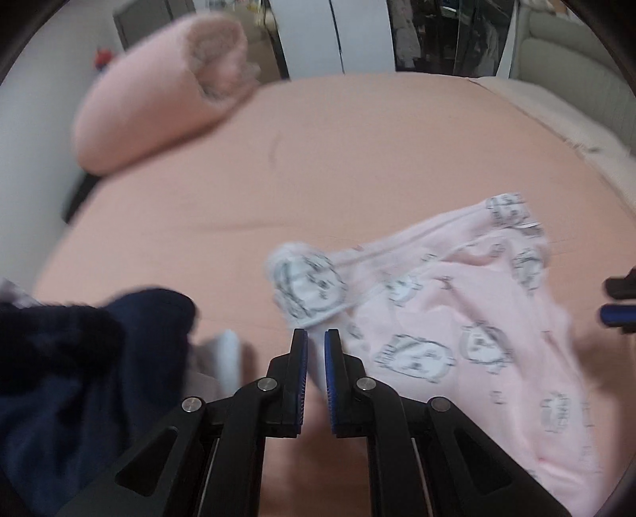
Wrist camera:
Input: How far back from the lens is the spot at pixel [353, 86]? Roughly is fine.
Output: Roughly 61 centimeters
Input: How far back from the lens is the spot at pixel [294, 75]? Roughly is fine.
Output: Roughly 135 centimeters
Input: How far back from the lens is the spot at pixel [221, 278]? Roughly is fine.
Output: Roughly 22 centimeters
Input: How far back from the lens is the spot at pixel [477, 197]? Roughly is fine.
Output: Roughly 22 centimeters
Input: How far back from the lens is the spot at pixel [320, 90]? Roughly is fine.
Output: Roughly 61 centimeters
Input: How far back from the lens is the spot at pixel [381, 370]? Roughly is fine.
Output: Roughly 12 centimeters
